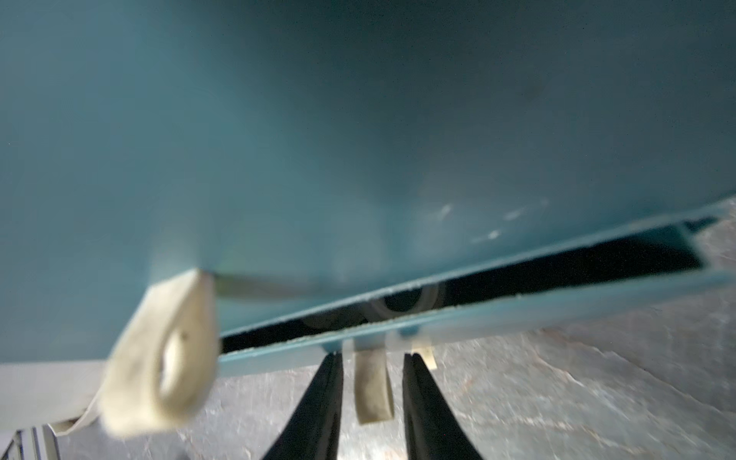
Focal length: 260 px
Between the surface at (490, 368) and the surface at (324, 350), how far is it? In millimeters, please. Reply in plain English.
The vector from the surface at (324, 350) to the surface at (490, 368) has a length of 141 millimeters.
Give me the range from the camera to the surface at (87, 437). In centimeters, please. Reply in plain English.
The camera sees the surface at (87, 437) at a depth of 33.4 centimeters.
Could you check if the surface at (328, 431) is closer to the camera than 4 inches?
yep
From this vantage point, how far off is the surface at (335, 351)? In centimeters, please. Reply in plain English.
From where the picture was taken, the surface at (335, 351) is about 8.8 centimeters away.
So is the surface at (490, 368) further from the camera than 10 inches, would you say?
nope
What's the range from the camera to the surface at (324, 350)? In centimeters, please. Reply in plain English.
Looking through the camera, the surface at (324, 350) is about 8.6 centimeters away.
